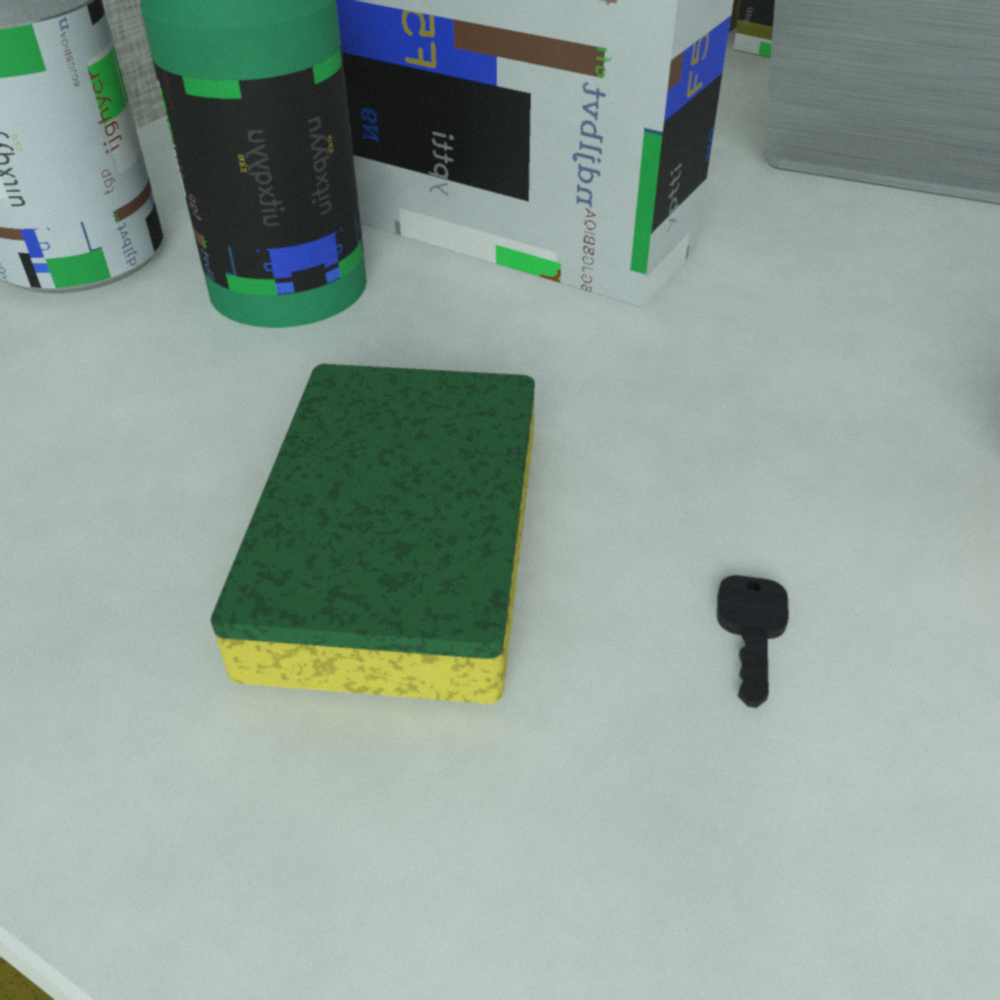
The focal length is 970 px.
How far would I have to move to get from the key at column 754, row 628 to the sponge at column 386, row 538 in a straight line?

roughly 4.1 inches

Point column 571, row 368 or the sponge at column 386, row 538, farther from camera?

point column 571, row 368

How far is it from point column 178, row 62 over to point column 269, row 489?

roughly 6.1 inches

I'm trying to figure out if the key at column 754, row 628 or point column 353, row 107 is closer to the camera. Which?

the key at column 754, row 628

What is the depth value of point column 464, row 73?

roughly 14.7 inches

How far away from the viewer does point column 178, row 62 sit?

roughly 12.7 inches

